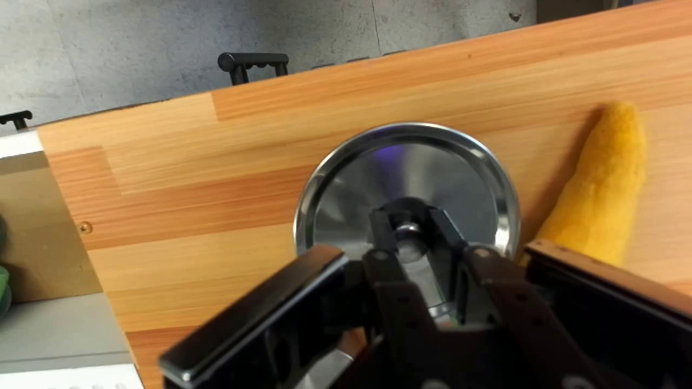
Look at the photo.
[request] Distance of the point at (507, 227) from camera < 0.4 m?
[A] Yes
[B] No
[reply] [A]
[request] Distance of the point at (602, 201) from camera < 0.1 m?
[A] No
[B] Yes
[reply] [A]
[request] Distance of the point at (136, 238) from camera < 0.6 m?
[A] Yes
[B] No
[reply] [A]
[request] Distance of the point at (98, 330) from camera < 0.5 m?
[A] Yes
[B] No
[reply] [A]
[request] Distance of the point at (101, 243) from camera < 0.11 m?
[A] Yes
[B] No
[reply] [B]
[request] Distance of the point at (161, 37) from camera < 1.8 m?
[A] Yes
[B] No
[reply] [A]
